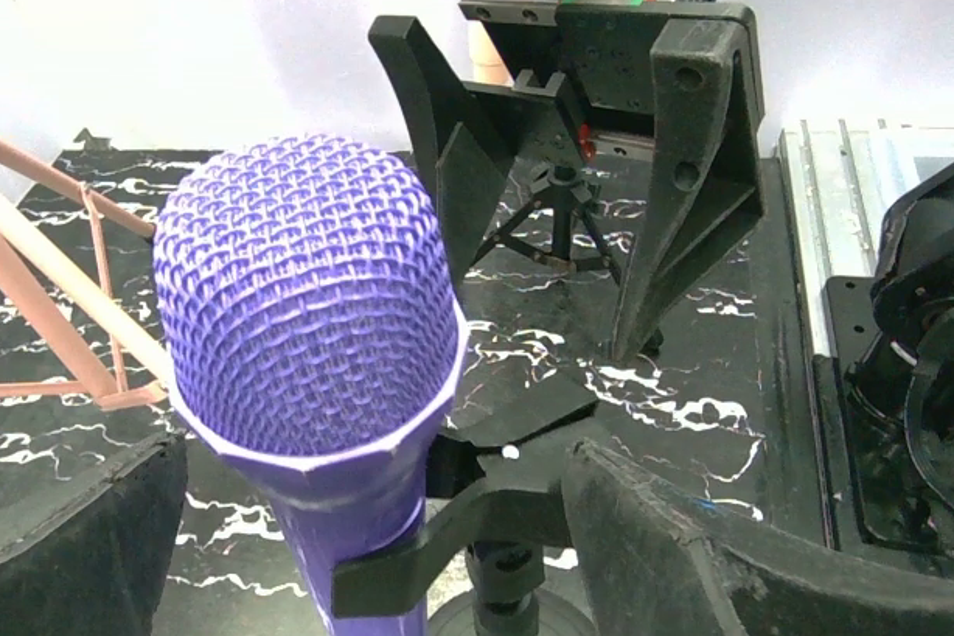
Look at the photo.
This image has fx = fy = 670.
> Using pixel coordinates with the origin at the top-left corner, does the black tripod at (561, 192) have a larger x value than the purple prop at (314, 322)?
yes
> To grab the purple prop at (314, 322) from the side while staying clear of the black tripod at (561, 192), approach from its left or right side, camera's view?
left
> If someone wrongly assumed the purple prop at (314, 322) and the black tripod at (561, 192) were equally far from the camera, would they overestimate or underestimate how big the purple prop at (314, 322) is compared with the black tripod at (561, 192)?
overestimate
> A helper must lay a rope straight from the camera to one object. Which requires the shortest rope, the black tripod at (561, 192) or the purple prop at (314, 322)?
the purple prop
